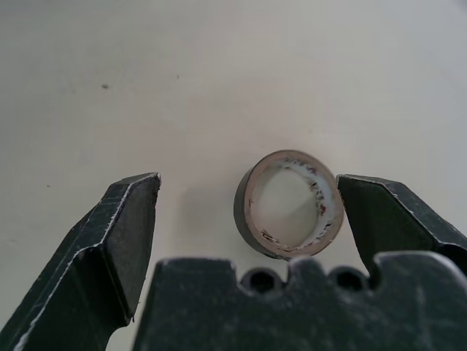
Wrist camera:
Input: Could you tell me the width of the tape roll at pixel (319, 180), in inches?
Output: I'd put it at 2.1 in.
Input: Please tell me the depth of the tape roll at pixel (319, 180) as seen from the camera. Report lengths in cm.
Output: Roughly 14.4 cm.
